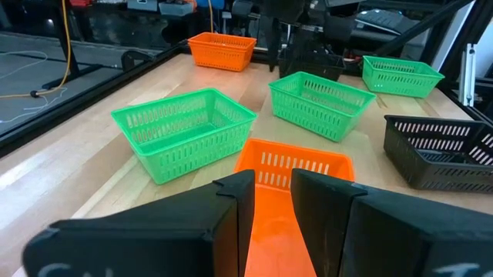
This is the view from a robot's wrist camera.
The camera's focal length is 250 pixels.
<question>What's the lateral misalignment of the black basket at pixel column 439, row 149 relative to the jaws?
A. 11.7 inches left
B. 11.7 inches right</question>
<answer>B</answer>
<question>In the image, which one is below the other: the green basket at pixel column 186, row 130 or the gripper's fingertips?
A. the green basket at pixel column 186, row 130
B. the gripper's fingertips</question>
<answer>B</answer>
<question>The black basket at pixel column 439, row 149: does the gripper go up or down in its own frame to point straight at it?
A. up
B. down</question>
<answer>B</answer>
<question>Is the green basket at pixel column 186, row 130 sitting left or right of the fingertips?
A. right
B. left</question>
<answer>B</answer>
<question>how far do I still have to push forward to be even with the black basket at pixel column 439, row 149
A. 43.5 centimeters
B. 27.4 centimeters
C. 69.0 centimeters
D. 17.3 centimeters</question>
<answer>B</answer>
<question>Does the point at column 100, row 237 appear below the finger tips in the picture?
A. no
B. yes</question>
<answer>B</answer>
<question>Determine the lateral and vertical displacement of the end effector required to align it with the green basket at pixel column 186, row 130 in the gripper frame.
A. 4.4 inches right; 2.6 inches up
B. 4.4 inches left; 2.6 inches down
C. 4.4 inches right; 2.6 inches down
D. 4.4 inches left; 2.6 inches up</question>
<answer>B</answer>
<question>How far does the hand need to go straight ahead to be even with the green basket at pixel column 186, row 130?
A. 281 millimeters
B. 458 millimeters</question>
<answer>A</answer>
